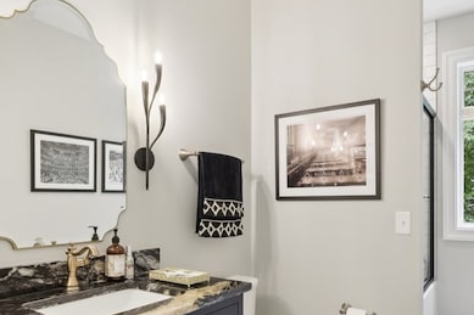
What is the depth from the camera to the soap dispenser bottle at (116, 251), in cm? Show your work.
Edge pixels: (115, 228), (115, 279)
Real size across the line of sight ≈ 21.0 cm
Size in the image = 279 - 228 = 51 px
Focal length ≈ 390 px
Distance = focal length · real size / size in the image = 390 · 21.0 / 51 = 160.6 cm
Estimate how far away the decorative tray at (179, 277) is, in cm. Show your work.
Edge pixels: (149, 272), (209, 281)
Real size across the line of sight ≈ 25.1 cm
Size in the image = √((209 - 149)² + (281 - 272)²) = 61 px
Distance = focal length · real size / size in the image = 390 · 25.1 / 61 = 160.5 cm
